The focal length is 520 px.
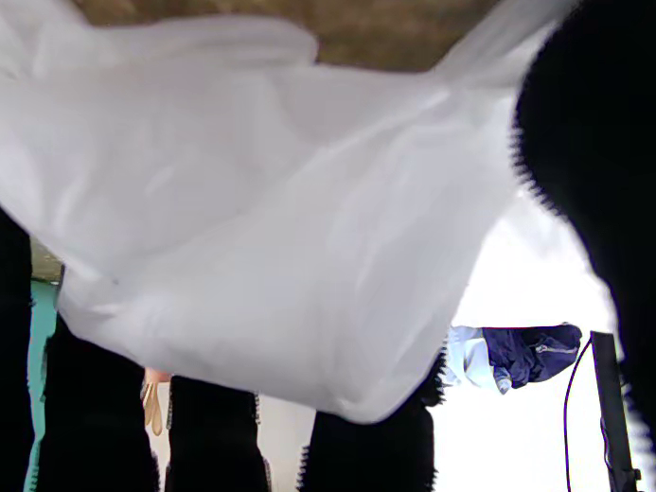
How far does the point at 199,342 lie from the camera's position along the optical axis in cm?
9.3

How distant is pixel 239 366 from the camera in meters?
0.095

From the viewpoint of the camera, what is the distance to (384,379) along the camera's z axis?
98mm

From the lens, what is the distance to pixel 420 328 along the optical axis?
0.321 ft

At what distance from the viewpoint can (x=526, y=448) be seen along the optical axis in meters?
1.388

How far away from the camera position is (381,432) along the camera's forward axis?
0.316 ft

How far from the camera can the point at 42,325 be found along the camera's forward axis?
292mm

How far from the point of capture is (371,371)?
0.097 meters
